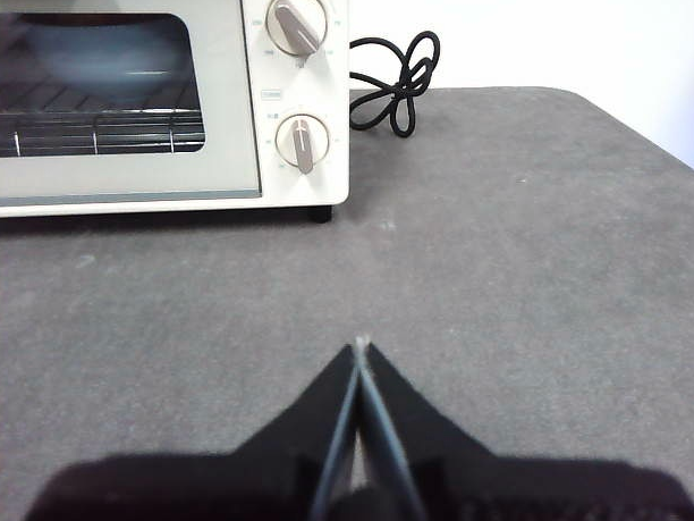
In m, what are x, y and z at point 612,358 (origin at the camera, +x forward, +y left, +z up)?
(0.295, -0.155, -0.057)

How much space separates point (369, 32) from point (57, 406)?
0.609 metres

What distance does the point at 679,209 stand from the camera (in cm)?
44.9

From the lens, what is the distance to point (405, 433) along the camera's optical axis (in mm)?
86

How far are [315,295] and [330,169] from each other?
94 millimetres

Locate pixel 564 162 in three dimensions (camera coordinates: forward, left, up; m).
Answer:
(0.528, -0.226, 0.102)

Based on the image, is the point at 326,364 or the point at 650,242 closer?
the point at 326,364

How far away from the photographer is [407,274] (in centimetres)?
36.1

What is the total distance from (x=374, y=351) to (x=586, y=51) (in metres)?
0.767

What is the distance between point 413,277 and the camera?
0.357 meters

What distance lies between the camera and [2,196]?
35.6 centimetres

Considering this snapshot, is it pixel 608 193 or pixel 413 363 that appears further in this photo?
pixel 608 193

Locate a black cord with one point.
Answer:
(397, 89)

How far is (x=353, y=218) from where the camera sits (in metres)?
0.424

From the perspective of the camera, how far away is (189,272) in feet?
1.166

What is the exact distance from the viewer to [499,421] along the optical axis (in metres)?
0.257

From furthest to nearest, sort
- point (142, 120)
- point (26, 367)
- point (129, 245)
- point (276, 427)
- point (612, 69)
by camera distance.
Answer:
point (612, 69)
point (129, 245)
point (142, 120)
point (26, 367)
point (276, 427)

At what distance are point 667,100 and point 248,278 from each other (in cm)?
75.1
